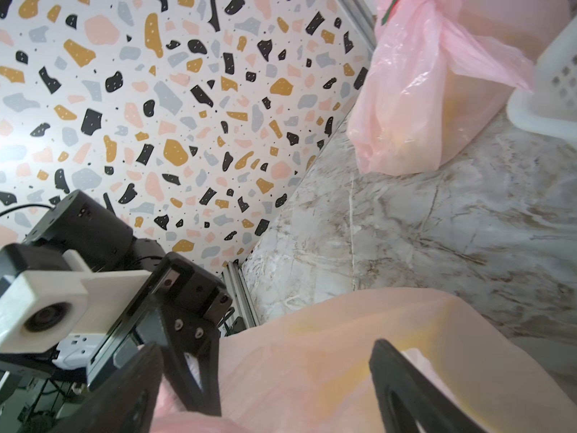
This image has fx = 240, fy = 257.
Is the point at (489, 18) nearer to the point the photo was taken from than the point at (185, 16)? yes
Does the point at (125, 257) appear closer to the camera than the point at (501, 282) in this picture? yes
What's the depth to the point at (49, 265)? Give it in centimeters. 12.6 cm
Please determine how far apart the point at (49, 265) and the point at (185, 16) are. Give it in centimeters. 59.0 cm
